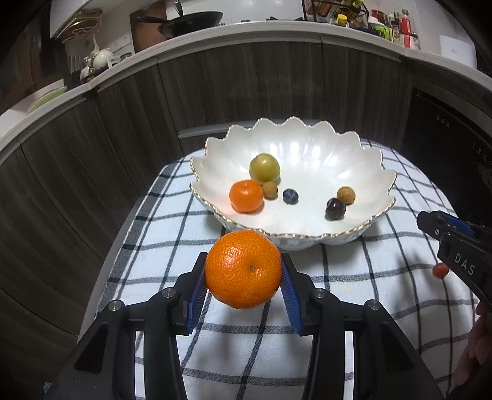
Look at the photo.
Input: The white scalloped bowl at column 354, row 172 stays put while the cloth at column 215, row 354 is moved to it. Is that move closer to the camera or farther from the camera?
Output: Farther
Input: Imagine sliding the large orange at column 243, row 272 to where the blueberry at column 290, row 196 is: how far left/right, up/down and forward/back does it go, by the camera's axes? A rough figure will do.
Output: Right: 63 millimeters, up: 49 millimeters, forward: 160 millimeters
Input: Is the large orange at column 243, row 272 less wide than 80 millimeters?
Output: Yes
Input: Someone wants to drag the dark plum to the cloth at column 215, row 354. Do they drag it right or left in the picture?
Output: Left
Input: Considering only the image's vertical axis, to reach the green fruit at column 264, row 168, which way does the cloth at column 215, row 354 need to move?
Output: Up
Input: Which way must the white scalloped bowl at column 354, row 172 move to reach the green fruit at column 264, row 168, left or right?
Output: Left
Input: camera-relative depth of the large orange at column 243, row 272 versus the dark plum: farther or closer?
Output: Closer
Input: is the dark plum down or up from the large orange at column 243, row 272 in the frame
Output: Up
